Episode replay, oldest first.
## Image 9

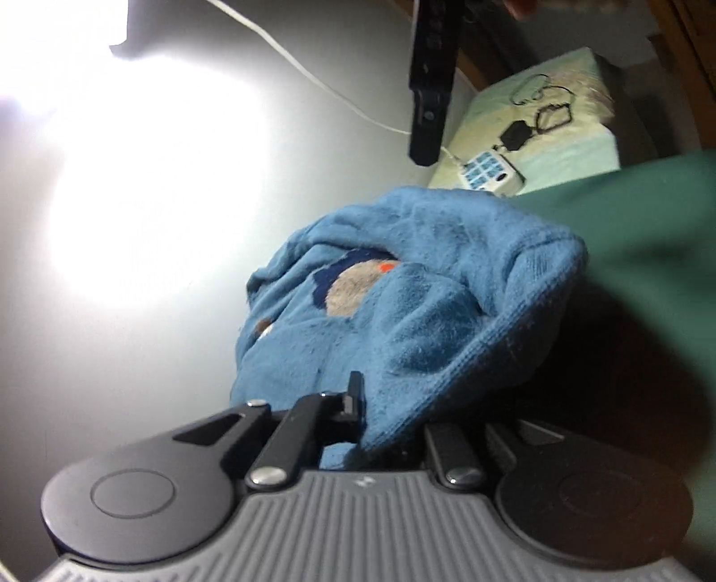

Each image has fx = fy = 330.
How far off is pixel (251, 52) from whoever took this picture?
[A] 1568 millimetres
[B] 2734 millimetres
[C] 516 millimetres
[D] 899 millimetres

[C]

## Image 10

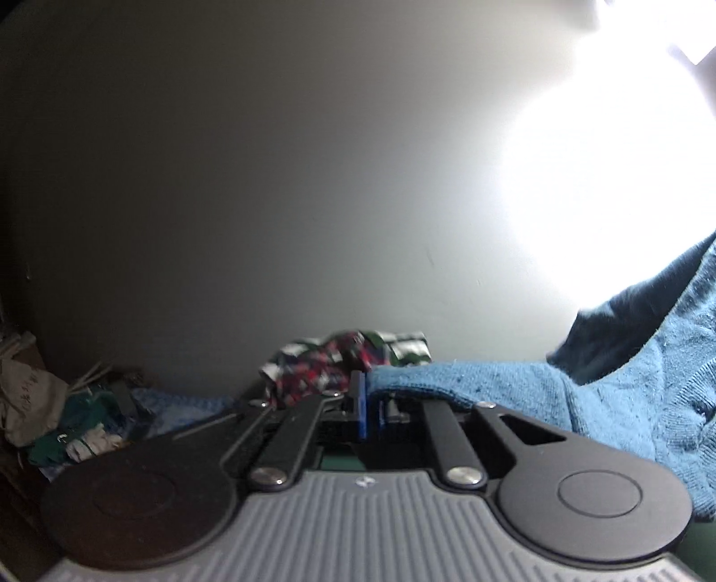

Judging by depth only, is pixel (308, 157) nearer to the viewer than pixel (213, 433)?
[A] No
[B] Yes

[A]

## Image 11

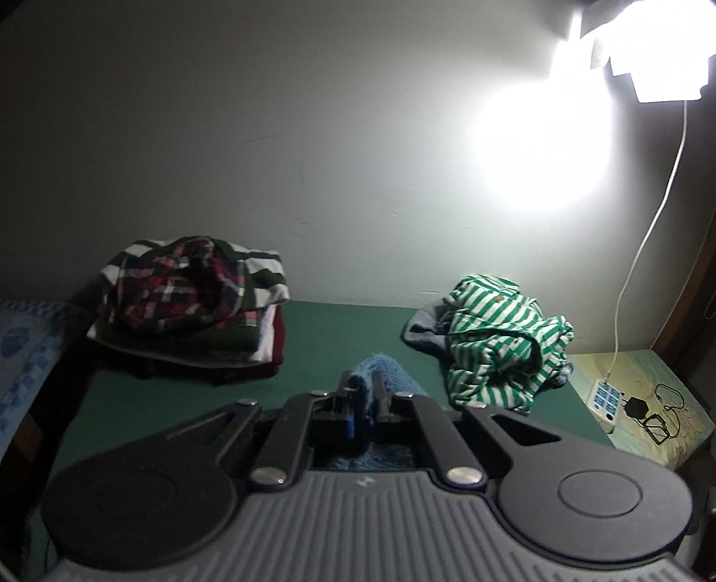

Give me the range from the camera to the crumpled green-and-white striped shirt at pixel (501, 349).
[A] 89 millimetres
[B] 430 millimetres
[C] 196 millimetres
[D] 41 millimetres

[B]

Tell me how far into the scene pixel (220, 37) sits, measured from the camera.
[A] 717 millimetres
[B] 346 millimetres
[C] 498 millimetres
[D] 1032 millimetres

[B]

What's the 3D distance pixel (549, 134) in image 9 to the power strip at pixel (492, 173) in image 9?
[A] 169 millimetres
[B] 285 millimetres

[A]

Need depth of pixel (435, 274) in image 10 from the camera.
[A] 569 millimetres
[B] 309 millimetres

[A]

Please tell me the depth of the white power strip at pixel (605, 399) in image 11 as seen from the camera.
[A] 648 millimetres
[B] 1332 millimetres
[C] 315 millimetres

[A]

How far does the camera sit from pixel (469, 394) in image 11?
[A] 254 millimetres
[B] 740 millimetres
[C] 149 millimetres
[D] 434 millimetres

[D]

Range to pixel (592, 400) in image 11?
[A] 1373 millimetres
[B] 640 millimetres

[B]

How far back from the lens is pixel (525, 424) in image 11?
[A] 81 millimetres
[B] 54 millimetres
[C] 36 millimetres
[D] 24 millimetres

[A]

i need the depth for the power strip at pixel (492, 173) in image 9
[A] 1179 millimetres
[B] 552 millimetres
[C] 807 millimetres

[B]

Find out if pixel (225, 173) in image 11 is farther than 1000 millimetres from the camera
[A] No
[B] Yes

[A]

